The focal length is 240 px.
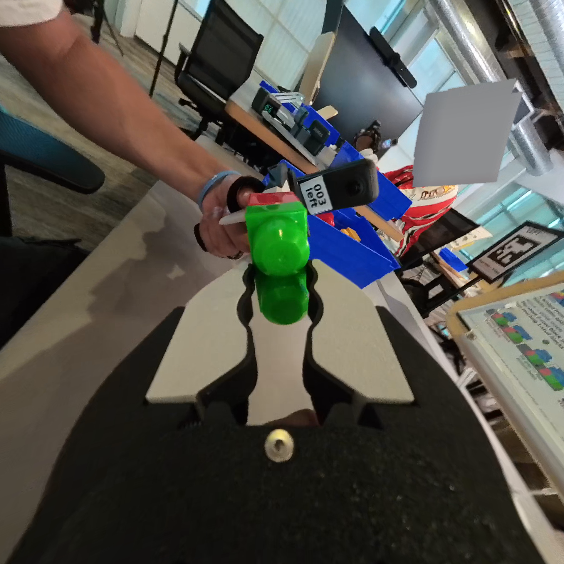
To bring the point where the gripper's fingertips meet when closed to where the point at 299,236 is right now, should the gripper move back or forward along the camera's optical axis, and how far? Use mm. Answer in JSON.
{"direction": "back", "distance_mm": 32}

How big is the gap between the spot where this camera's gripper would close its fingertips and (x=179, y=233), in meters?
0.23

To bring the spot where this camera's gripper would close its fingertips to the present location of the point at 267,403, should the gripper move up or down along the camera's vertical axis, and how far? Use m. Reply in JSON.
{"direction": "down", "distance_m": 0.131}

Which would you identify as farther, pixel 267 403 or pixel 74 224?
pixel 74 224

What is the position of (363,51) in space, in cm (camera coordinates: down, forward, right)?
(-286.8, 294.8, 101.2)

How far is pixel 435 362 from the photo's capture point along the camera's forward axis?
0.236 ft

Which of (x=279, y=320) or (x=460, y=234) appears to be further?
(x=460, y=234)

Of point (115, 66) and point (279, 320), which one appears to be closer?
point (279, 320)

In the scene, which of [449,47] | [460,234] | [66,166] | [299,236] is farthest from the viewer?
[449,47]

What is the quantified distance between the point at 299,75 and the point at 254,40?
2.61 metres

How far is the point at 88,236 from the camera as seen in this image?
1055mm

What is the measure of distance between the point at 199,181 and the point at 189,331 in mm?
275

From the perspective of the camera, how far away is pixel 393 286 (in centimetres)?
75.6

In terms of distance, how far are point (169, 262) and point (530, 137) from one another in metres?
6.45

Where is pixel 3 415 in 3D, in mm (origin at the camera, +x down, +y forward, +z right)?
(77, 136, -160)

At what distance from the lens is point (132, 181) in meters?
1.47

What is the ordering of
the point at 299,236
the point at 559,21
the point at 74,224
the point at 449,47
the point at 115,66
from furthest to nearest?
the point at 449,47 → the point at 559,21 → the point at 74,224 → the point at 115,66 → the point at 299,236

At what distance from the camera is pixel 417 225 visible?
1.31 m

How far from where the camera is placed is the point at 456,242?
125.82 inches

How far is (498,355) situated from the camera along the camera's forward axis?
13.05 inches

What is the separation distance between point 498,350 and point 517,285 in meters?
0.12

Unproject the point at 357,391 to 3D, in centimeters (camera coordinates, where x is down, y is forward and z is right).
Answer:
(3.0, 6.4, 2.0)

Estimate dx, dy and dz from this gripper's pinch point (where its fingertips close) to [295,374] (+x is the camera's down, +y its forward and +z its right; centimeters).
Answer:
(12.0, 14.1, 1.7)

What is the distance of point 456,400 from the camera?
62 mm

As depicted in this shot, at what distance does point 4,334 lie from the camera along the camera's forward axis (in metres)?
0.27

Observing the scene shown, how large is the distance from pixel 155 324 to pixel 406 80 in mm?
4316

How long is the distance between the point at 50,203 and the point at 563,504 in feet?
8.60
